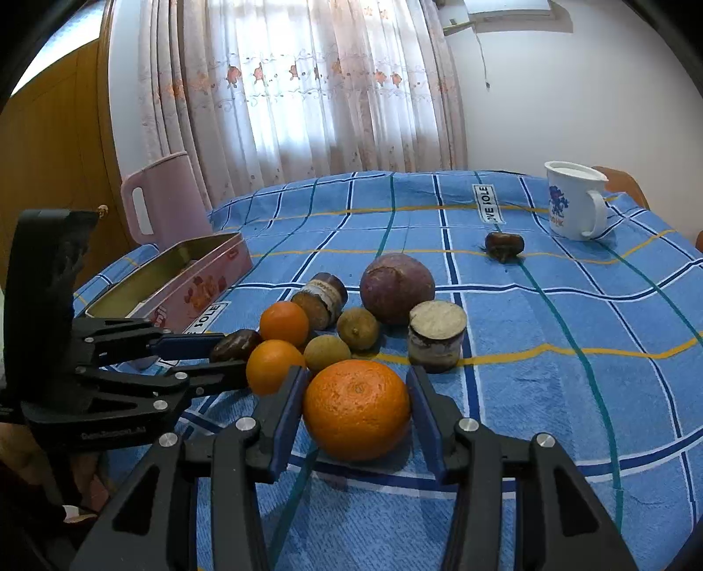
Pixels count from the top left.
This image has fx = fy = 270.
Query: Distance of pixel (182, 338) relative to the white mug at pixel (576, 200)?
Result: Approximately 43.9 centimetres.
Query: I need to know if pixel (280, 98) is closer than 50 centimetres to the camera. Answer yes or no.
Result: No.
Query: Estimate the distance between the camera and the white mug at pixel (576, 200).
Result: Approximately 24.0 centimetres.
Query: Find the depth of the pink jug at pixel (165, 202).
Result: Approximately 43.6 centimetres.
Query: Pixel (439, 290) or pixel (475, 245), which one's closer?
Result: Pixel (439, 290).
